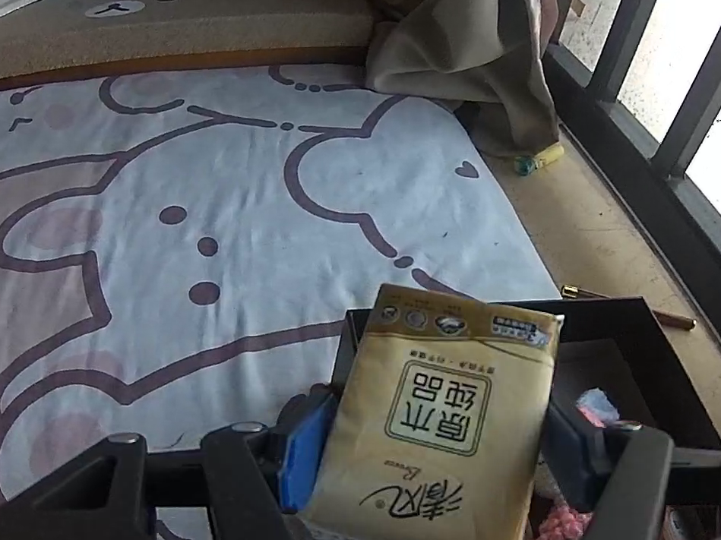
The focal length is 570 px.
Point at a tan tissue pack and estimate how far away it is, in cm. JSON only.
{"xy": [428, 465], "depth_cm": 12.4}
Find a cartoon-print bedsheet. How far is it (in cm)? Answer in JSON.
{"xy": [60, 266], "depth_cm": 33.3}
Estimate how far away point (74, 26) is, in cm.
44.9
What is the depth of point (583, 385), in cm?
36.0
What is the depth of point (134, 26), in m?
0.468
